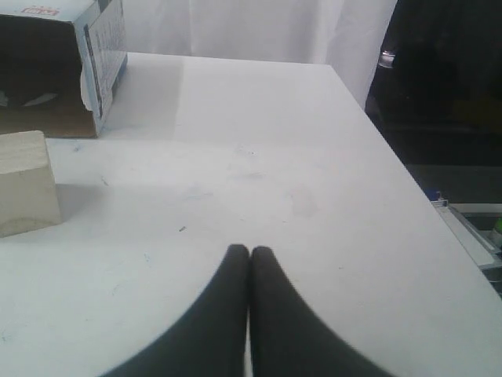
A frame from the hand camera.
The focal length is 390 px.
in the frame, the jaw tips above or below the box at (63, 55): below
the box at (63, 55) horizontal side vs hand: left
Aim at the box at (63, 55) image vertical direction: up
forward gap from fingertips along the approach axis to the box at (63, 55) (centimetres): 30.6
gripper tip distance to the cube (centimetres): 26.4
